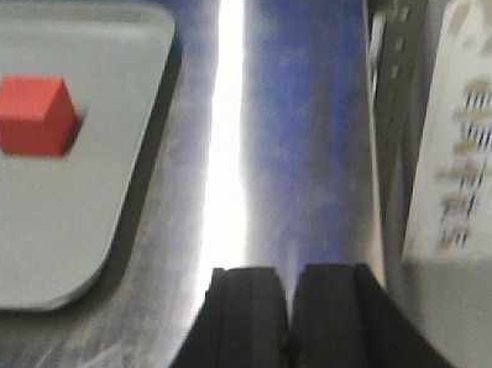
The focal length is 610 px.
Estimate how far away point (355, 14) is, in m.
0.463
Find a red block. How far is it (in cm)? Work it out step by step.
Position in the image: (30, 112)
Edges: (30, 75), (30, 153)
Span in the image = 153 − 75 = 78 px
Actual span ≈ 4.5 cm
Distance = focal length × actual span ÷ span in the image = 610 × 4.5 ÷ 78 = 35.2 cm
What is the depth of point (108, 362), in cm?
27.9
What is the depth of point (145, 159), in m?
0.363
